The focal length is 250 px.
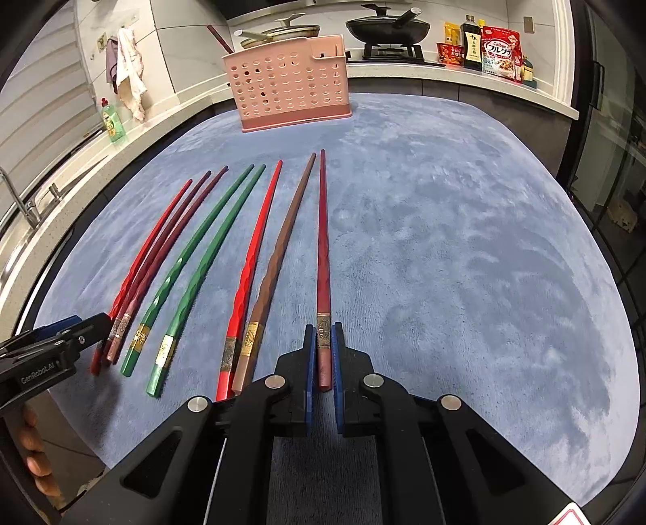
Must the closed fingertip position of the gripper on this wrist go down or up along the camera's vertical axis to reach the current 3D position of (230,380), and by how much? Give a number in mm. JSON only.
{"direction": "down", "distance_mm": 18}

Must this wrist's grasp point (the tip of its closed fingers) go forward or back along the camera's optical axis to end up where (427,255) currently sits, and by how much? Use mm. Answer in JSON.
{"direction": "forward", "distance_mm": 20}

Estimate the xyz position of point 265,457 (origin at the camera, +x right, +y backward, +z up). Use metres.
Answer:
(-0.014, -0.045, -0.043)

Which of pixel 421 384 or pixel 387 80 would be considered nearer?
pixel 421 384

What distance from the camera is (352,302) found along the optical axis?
0.136 metres

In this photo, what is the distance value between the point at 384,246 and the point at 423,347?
71 millimetres

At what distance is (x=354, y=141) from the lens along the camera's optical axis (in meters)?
0.268

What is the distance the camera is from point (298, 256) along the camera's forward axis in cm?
16.2

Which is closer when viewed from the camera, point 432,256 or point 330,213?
point 432,256

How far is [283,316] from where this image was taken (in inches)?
5.33

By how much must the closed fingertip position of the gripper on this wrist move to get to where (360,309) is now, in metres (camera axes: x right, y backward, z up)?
(0.018, -0.003, 0.016)

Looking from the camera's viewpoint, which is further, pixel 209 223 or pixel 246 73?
pixel 246 73

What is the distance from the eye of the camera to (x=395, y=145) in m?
0.253

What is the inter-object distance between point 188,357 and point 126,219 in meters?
0.240

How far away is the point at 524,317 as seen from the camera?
0.365ft

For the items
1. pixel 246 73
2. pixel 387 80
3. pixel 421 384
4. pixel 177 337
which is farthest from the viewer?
pixel 387 80

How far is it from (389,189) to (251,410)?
189mm

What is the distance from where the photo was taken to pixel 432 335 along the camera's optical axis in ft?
0.384

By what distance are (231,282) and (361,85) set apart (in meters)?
0.714

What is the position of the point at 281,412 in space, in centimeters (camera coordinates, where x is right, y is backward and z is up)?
(-1.2, -6.3, -4.1)

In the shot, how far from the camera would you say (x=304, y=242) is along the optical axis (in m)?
0.169

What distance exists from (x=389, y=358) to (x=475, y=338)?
0.049 m

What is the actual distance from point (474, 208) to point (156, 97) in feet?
3.410

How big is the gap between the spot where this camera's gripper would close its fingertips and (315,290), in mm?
30

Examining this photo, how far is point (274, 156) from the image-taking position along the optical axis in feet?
0.870

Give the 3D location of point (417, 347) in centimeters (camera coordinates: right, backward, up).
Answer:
(4.6, -11.4, -3.8)

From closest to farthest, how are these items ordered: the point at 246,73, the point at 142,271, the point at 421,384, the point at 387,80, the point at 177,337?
the point at 421,384 < the point at 177,337 < the point at 142,271 < the point at 246,73 < the point at 387,80
